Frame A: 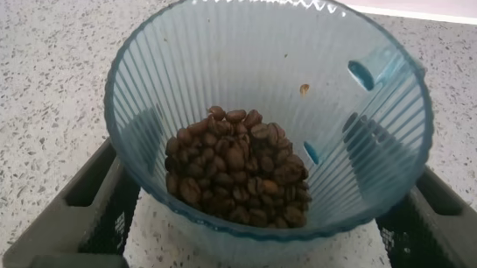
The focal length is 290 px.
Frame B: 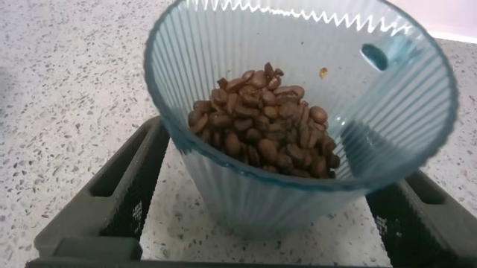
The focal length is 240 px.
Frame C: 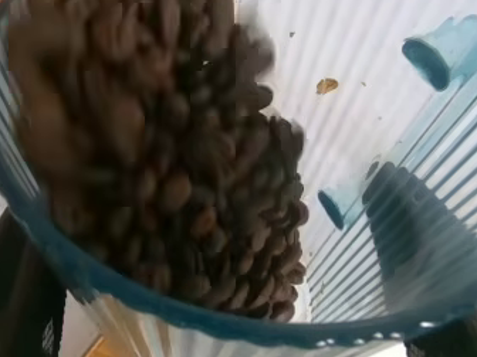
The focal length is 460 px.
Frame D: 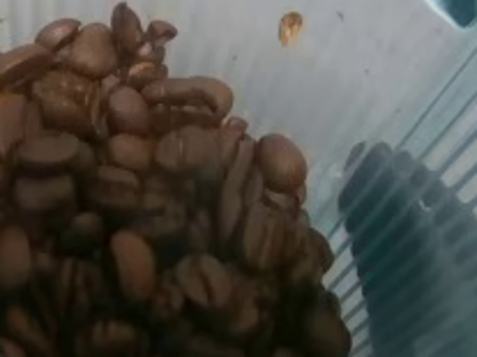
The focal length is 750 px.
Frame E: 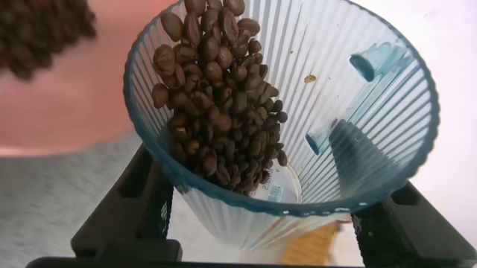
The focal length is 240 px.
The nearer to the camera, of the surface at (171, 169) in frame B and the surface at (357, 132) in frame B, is the surface at (357, 132) in frame B.
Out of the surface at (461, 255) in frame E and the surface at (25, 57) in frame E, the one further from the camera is the surface at (25, 57) in frame E.
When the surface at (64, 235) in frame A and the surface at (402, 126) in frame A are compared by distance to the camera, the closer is the surface at (64, 235) in frame A.
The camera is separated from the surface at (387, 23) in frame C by 12.4 centimeters.
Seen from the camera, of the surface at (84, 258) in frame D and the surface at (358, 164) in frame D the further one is the surface at (358, 164) in frame D.
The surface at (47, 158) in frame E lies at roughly 15.4 centimeters from the camera.
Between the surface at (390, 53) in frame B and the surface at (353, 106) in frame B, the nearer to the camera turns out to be the surface at (390, 53) in frame B.
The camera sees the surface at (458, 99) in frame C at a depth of 11.4 centimeters.
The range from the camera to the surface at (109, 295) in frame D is 11.3 centimeters.
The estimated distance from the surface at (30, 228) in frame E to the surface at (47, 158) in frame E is 4.6 centimeters.
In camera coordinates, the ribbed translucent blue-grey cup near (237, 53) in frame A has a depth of 13.4 centimeters.
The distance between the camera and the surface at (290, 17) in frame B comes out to 11.6 centimeters.
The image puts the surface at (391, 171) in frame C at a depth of 13.1 centimeters.
